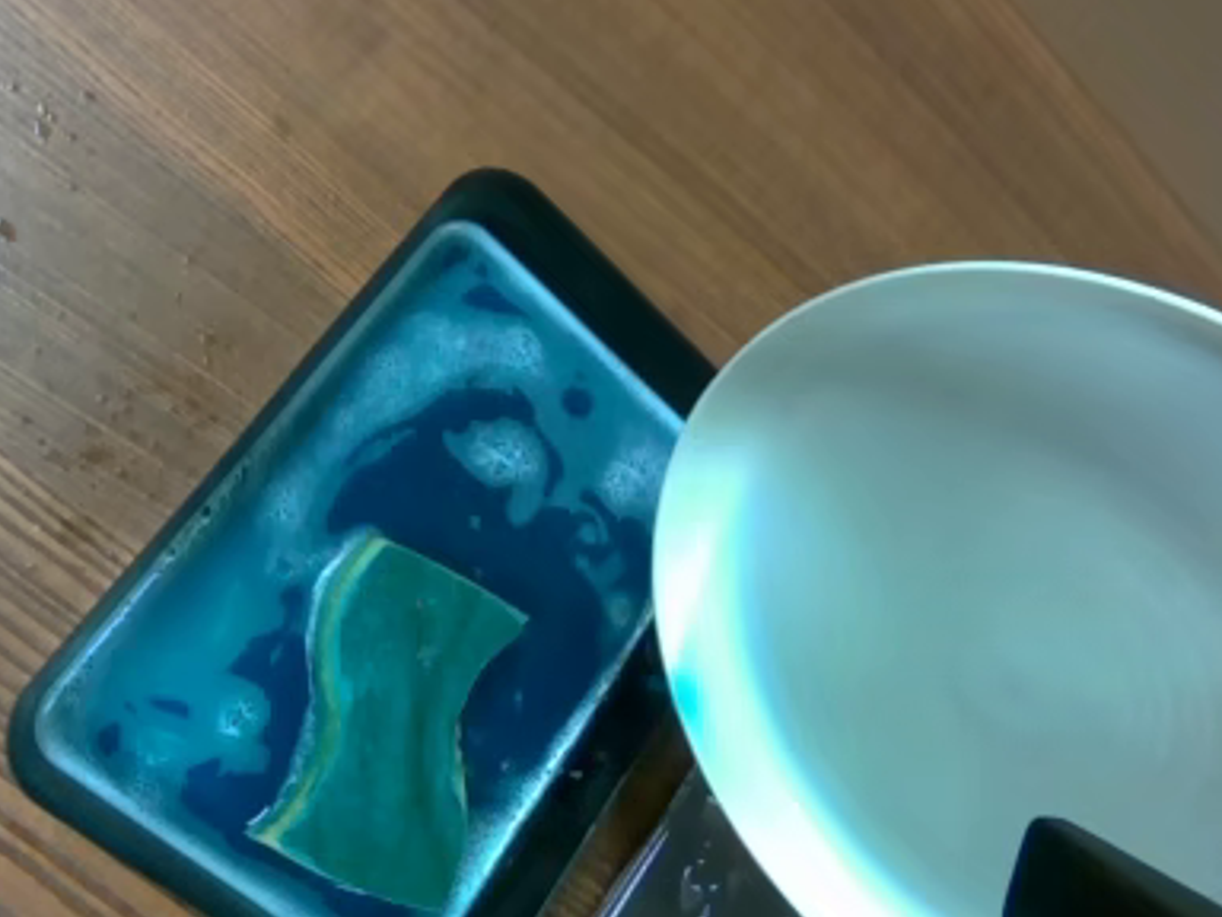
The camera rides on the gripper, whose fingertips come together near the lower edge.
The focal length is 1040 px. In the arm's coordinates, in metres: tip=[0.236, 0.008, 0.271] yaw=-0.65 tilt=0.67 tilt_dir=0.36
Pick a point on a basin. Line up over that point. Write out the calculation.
Basin: at (160, 654)
Spot straight below the gripper: (169, 682)
Gap right in the picture: about -0.003 m
Gap up in the picture: about 0.009 m
Picture right, in the arm's axes = (cos(yaw), sin(yaw)) = (cos(-0.65), sin(-0.65)) = (0.796, -0.605)
Picture up, in the arm's axes = (-sin(yaw), cos(yaw)) = (0.605, 0.796)
Move = gap right * picture right + gap up * picture up = -0.003 * (0.796, -0.605) + 0.009 * (0.605, 0.796) = (0.003, 0.009) m
Target = tip + move = (0.236, 0.008) + (0.003, 0.009) = (0.239, 0.017) m
Length of the move = sqrt(0.003^2 + 0.009^2) = 0.009 m
Lined up before the move (within 0.02 m)? 0.009 < 0.02, so yes
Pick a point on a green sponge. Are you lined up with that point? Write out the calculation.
Green sponge: at (393, 727)
Spot straight below the gripper: (169, 682)
Gap right in the picture: about 0.080 m
Gap up in the picture: about -0.017 m
Picture right, in the arm's axes = (cos(yaw), sin(yaw)) = (cos(-0.65), sin(-0.65)) = (0.796, -0.605)
Picture up, in the arm's axes = (-sin(yaw), cos(yaw)) = (0.605, 0.796)
Move = gap right * picture right + gap up * picture up = 0.080 * (0.796, -0.605) + (-0.017) * (0.605, 0.796) = (0.053, -0.062) m
Target = tip + move = (0.236, 0.008) + (0.053, -0.062) = (0.289, -0.054) m
Length of the move = sqrt(0.053^2 + (-0.062)^2) = 0.082 m
Lined up (within 0.02 m)? 0.082 >= 0.02, so no
